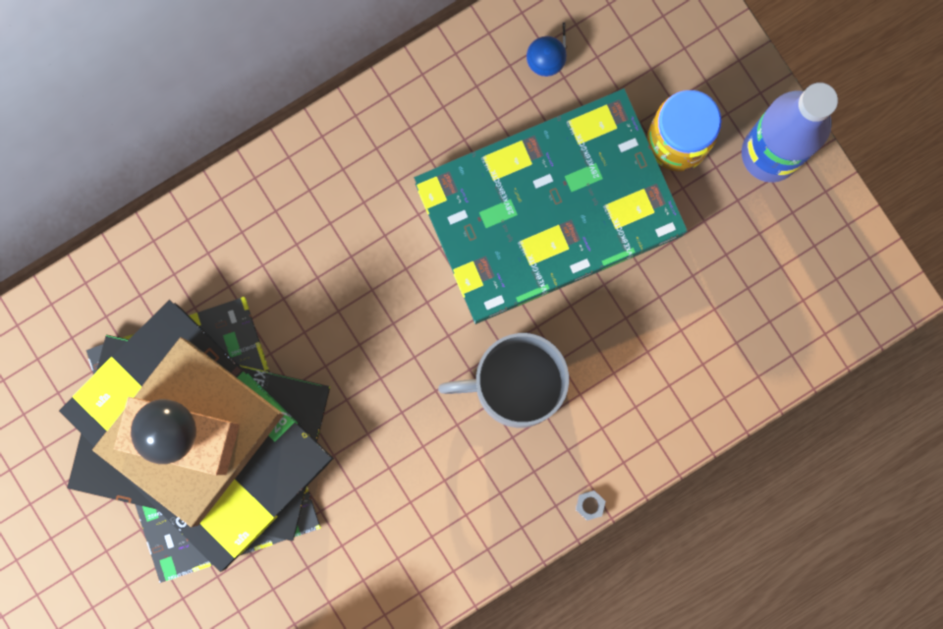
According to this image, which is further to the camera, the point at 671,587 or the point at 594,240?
the point at 671,587

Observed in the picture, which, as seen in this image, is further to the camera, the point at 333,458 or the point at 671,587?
the point at 671,587

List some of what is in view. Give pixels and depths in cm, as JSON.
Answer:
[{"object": "nut", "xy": [597, 498], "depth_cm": 158.7}, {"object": "ball", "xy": [546, 56], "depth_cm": 160.4}]

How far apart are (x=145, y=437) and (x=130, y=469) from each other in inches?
4.77

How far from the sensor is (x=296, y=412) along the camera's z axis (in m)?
1.59

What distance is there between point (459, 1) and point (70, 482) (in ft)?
3.56

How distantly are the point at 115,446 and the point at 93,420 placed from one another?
112 mm

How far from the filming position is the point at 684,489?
7.625ft

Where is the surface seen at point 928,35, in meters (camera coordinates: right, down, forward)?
(0.666, -0.405, 2.387)

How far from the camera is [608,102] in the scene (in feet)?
5.26

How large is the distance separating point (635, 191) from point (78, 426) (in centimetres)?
57.9

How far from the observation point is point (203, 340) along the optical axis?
1562mm

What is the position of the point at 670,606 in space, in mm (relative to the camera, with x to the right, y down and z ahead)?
(280, 411, 2308)

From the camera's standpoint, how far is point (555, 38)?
1.61 m

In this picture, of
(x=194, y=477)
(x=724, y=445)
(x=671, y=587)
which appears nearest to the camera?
(x=194, y=477)

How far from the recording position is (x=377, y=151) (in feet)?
5.36

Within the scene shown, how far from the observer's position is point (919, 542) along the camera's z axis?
2.32 metres

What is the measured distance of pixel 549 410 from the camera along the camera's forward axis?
1.60m
